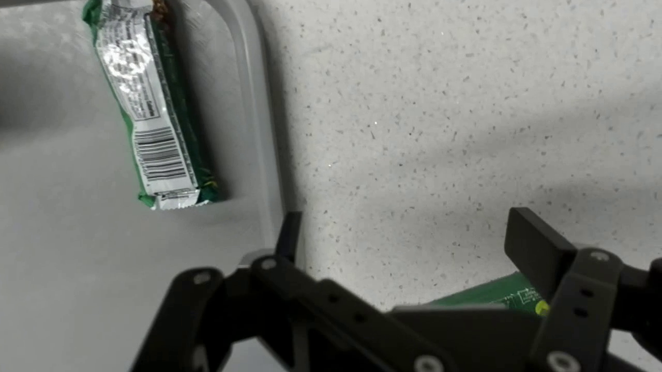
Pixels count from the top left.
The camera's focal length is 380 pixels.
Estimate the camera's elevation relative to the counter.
About 242 mm.

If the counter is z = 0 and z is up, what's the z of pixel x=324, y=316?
About 169 mm.

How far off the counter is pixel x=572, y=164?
About 0 mm.

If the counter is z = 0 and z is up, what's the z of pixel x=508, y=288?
About 16 mm.

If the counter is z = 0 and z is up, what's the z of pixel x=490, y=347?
About 172 mm.

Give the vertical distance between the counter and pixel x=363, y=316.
About 170 mm.

